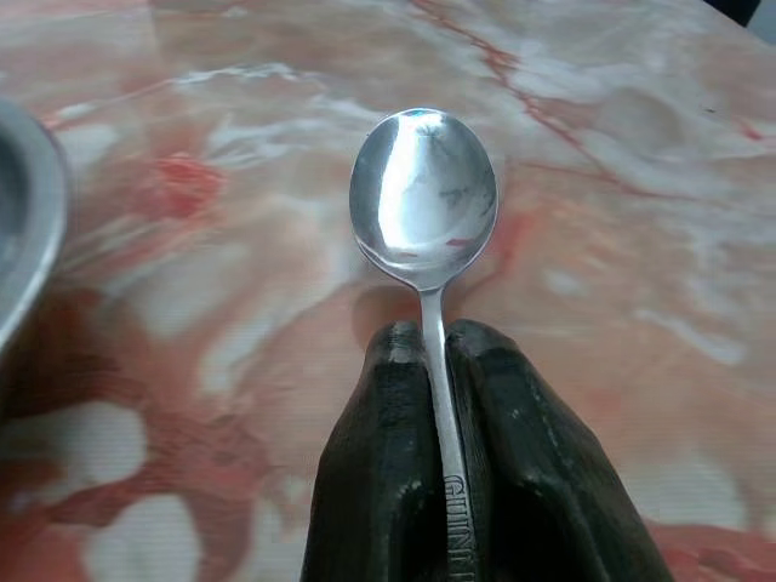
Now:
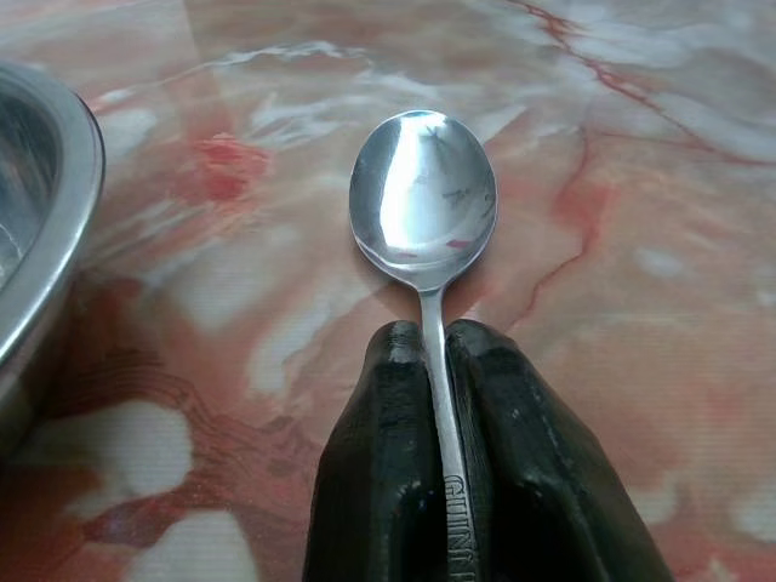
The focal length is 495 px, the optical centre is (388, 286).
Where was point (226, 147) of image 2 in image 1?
[182, 166]
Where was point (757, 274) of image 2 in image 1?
[638, 293]
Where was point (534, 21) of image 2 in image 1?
[476, 52]
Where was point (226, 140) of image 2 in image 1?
[183, 158]
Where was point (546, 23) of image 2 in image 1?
[486, 55]
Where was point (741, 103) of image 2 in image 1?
[646, 140]
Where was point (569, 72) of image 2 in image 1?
[503, 104]
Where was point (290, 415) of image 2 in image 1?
[234, 412]
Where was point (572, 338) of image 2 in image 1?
hidden
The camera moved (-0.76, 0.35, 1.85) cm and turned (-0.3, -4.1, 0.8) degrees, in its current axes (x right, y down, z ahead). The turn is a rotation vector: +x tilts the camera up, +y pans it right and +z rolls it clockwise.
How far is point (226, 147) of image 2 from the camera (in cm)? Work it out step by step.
In image 1: (182, 166)
Lens distortion: small
Corrected for the turn = (182, 166) rotated by (0.3, 4.1, -0.8) degrees = (221, 169)
Parallax in y = 169 - 147 = 22 px
Pixels from centre = 169 - 286 = -117 px
Depth = (focal length * move down - pixels from centre * move ahead) / parallax = (495 * 0.35 - (-117) * 1.85) / 22 = (173.25 - (-216.45)) / 22 = 389.7 / 22 = 17.7 cm
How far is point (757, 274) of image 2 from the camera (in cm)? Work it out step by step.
In image 1: (638, 293)
Lens distortion: small
Corrected for the turn = (638, 293) rotated by (0.3, 4.1, -0.8) degrees = (684, 287)
Parallax in x = 684 - 757 = -73 px
Pixels from centre = 684 - 388 = 296 px
Depth = (focal length * move right - pixels from centre * move ahead) / parallax = (495 * (-0.76) - 296 * 1.85) / (-73) = (-376.2 - 547.6) / (-73) = -923.8 / (-73) = 12.7 cm
